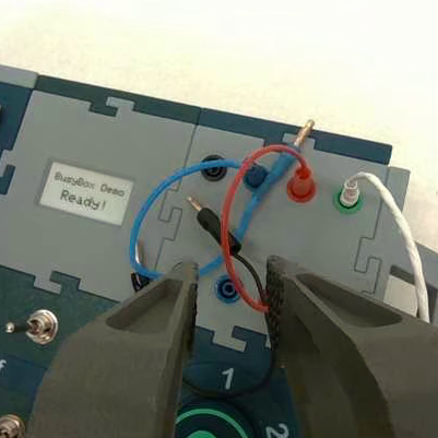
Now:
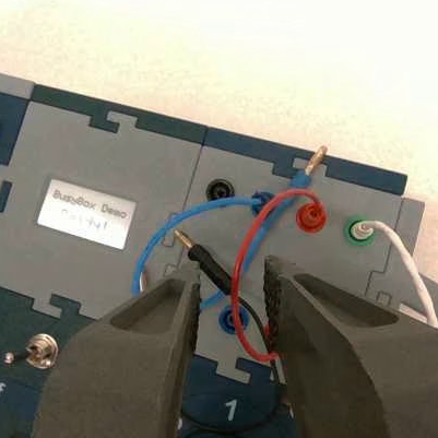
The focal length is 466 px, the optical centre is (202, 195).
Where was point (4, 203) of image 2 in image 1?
[8, 186]
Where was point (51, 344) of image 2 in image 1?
[51, 319]
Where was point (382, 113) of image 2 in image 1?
[371, 103]
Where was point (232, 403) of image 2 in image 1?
[229, 372]
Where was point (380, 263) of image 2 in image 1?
[369, 229]
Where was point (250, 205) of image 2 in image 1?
[242, 177]
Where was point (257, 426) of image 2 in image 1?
[252, 391]
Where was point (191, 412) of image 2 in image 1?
[191, 379]
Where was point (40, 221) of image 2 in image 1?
[42, 201]
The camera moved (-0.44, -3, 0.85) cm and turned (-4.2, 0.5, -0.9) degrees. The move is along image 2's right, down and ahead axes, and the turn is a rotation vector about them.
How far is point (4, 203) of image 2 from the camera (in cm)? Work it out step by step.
Same point in image 1: (8, 186)
Lens distortion: small
Corrected for the turn = (8, 186) rotated by (4.2, -0.5, 0.9) degrees = (3, 149)
Parallax in y = 149 - 203 = -54 px
Pixels from centre = 149 - 195 = -46 px
Depth = (focal length * move down - pixels from centre * move ahead) / parallax = (466 * (-3) - (-46) * 0.85) / (-54) = (-1398 - (-39.1)) / (-54) = -1358.9 / (-54) = 25.2 cm
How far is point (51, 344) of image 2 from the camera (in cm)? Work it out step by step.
Same point in image 1: (51, 319)
Lens distortion: small
Corrected for the turn = (51, 319) rotated by (4.2, -0.5, 0.9) degrees = (47, 281)
Parallax in y = 281 - 344 = -63 px
Pixels from centre = 281 - 195 = 86 px
Depth = (focal length * move down - pixels from centre * move ahead) / parallax = (466 * (-3) - 86 * 0.85) / (-63) = (-1398 - 73.1) / (-63) = -1471.1 / (-63) = 23.4 cm
